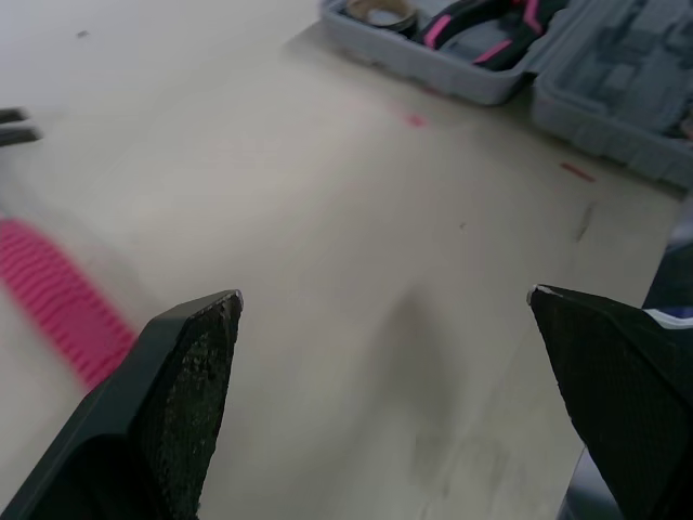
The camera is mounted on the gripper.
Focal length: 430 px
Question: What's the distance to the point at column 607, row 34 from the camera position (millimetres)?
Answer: The point at column 607, row 34 sits about 234 millimetres away.

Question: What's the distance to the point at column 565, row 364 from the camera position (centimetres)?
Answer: 8.7 centimetres or so.

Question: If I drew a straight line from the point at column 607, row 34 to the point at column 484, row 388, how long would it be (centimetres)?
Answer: approx 21.6 centimetres

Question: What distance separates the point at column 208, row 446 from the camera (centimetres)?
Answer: 7.7 centimetres, roughly.

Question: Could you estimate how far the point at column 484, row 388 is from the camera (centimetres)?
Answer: Maybe 13.5 centimetres.

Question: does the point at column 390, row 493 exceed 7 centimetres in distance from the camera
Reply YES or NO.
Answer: YES

